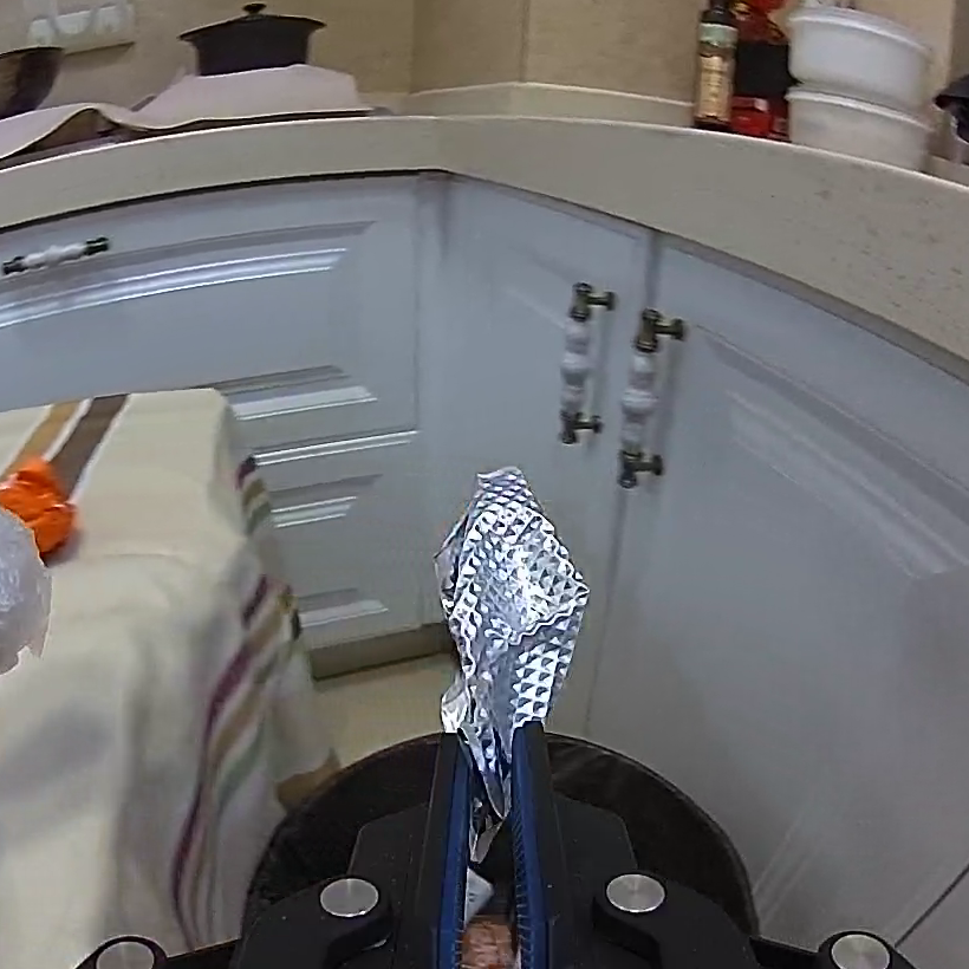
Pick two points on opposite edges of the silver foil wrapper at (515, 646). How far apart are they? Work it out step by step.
True size ≈ 2.3 cm
Edges: (456, 649), (575, 644)
Size in pixels = √((575 − 456)² + (649 − 644)²) = 119 px
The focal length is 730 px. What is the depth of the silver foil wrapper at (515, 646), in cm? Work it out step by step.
Depth = focal length × true size ÷ size in pixels = 730 × 2.3 ÷ 119 = 14.1 cm
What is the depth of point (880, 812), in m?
0.317
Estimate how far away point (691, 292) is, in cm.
38.8
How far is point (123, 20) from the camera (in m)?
0.796
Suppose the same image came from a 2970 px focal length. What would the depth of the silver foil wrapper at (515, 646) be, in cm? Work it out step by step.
Depth = focal length × true size ÷ size in pixels = 2970 × 2.3 ÷ 119 = 57.4 cm
